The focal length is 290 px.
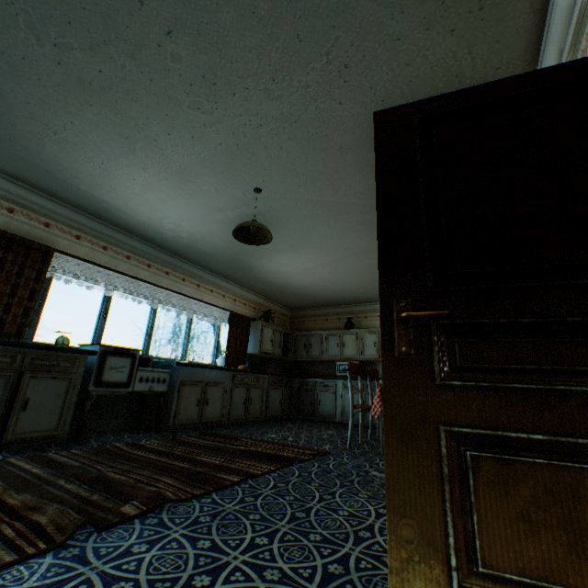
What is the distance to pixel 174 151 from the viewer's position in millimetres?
3219

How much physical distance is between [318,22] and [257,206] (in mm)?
2307

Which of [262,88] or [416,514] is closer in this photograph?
[416,514]

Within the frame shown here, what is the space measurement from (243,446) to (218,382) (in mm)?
2257

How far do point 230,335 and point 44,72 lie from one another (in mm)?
5461

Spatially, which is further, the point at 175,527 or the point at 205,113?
the point at 205,113

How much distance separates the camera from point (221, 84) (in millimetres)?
2471

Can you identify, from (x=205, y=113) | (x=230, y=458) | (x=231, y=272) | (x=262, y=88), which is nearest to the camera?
(x=262, y=88)

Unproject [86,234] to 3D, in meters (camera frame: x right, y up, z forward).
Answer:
(-3.28, 0.94, 4.66)

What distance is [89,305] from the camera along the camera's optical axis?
63469 millimetres

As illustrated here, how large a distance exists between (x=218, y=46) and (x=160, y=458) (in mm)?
3765

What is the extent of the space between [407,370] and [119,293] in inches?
3022

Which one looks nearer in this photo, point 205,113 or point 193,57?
point 193,57

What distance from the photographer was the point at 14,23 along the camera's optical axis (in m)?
2.12

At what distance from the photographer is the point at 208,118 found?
2789mm

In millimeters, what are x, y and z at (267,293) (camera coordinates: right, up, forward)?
(-717, 13, 8047)

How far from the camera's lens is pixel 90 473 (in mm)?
2393

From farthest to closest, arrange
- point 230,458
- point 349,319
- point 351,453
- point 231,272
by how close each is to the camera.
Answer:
point 349,319
point 231,272
point 351,453
point 230,458

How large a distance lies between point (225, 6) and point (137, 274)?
14.4 feet

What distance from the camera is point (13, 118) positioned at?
9.61 ft

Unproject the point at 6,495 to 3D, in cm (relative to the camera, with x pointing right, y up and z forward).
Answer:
(-181, -127, 186)

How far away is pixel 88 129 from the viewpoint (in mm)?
2994

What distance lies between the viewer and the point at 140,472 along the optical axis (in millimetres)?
2562
